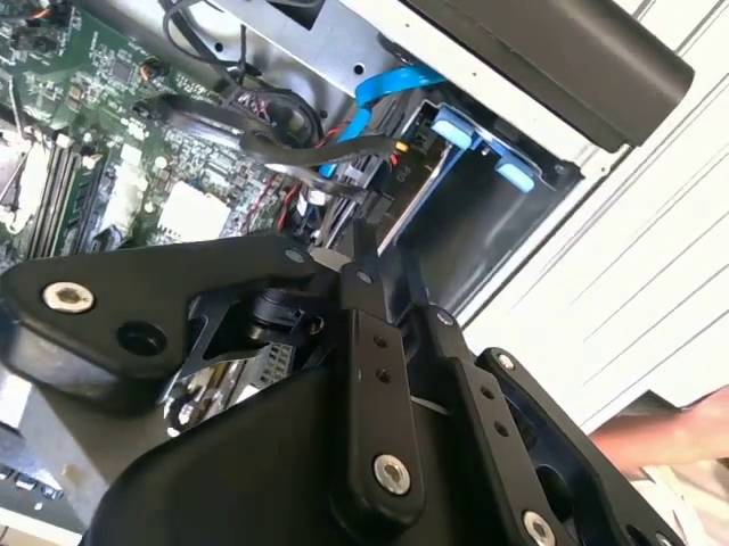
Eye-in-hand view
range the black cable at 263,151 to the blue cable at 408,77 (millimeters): 60
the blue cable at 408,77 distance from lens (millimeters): 166
